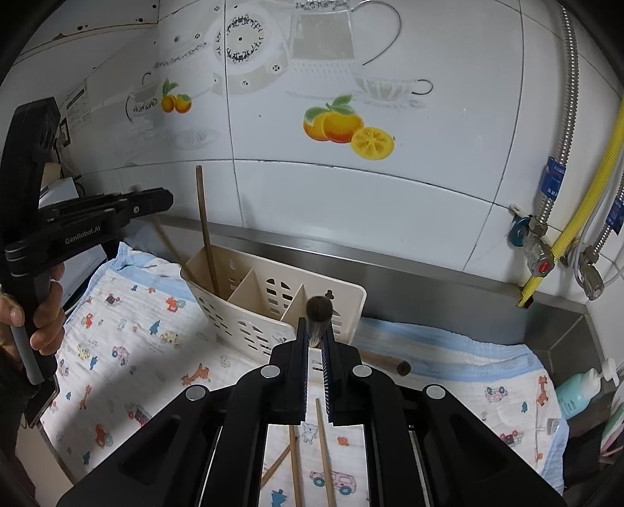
Q: Tell me if the spot at [213, 260] is nearer to the camera than 10 centimetres. Reply YES or NO.
A: NO
Q: Tell me the distance from the viewpoint to the spot at [213, 170]. Roughly is fine. Say it as you would aloud.
A: thirty-one centimetres
Q: what is distance between the spot at [262, 318] and the spot at [432, 281]
Roughly is fine. Say it as you would aloud.
A: twenty-two centimetres
Q: Could you estimate how far the spot at [262, 318] is from the camera? Roughly is fine. Say it as you would aloud.
A: twenty-one centimetres
